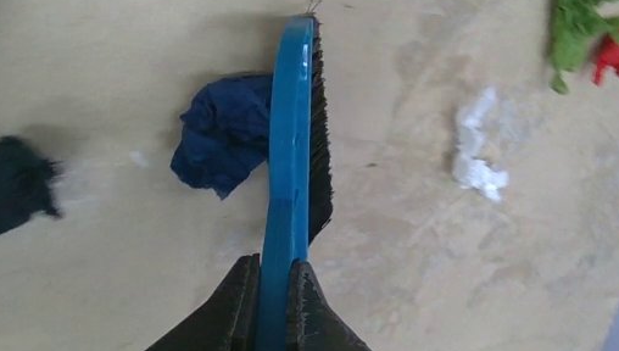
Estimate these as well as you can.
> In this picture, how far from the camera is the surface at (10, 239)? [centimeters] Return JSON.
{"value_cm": 18.3}
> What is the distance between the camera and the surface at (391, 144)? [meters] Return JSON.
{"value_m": 0.258}
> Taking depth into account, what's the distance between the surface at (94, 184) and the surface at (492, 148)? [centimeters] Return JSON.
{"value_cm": 21.2}
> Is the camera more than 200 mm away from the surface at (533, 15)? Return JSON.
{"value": true}
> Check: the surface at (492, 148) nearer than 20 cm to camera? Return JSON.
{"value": false}
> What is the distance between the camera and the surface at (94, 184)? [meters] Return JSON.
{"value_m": 0.191}
